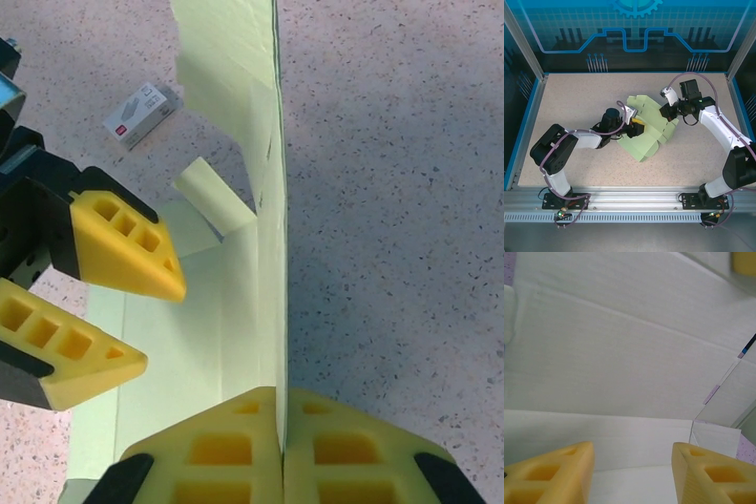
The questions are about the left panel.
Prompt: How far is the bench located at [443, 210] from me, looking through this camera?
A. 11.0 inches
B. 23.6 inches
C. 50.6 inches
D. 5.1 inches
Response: A.

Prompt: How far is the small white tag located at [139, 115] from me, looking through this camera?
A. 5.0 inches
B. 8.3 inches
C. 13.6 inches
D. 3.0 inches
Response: C.

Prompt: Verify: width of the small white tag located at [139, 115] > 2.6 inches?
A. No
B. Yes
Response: A.

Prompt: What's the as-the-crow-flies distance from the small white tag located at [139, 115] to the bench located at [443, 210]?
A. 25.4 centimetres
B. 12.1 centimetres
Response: A.

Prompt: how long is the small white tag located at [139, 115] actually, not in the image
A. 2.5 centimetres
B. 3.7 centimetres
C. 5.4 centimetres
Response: C.

